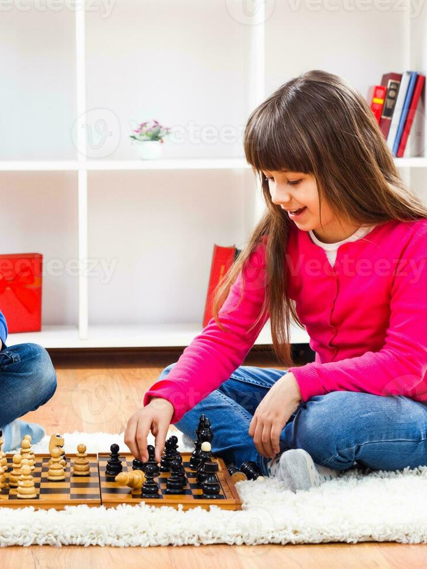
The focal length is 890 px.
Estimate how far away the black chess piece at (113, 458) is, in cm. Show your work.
Opposite edges: (117, 444), (110, 476)
True span ≈ 5.3 cm
Apparent span = √((117 − 110)² + (476 − 444)²) = 33 px
Distance from the camera = focal length × true span / apparent span = 890 × 5.3 / 33 = 142.9 cm
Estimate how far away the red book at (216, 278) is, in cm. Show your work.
Opposite edges: (217, 244), (204, 327)
True span ≈ 24.6 cm
Apparent span = √((217 − 204)² + (327 − 244)²) = 84 px
Distance from the camera = focal length × true span / apparent span = 890 × 24.6 / 84 = 260.6 cm
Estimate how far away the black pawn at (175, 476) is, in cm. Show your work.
Opposite edges: (177, 455), (176, 493)
True span ≈ 5.8 cm
Apparent span = √((177 − 176)² + (493 − 455)²) = 38 px
Distance from the camera = focal length × true span / apparent span = 890 × 5.8 / 38 = 135.8 cm
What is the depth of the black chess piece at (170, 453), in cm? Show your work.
Opposite edges: (174, 435), (166, 471)
True span ≈ 5.9 cm
Apparent span = √((174 − 166)² + (471 − 435)²) = 37 px
Distance from the camera = focal length × true span / apparent span = 890 × 5.9 / 37 = 141.9 cm
